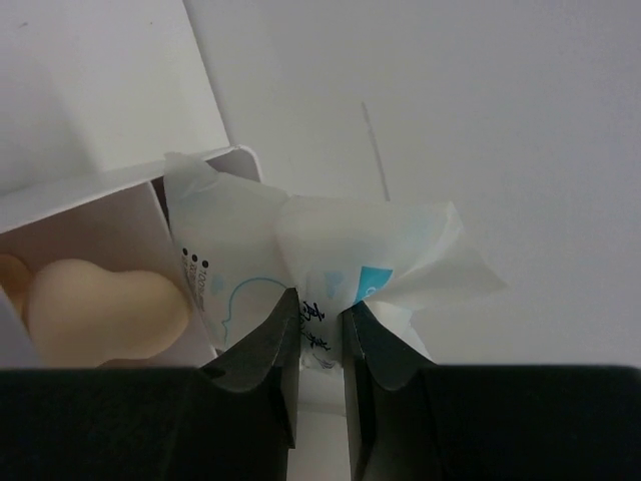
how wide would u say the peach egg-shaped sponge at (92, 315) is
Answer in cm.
3.1

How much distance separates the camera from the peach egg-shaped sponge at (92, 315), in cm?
12.7

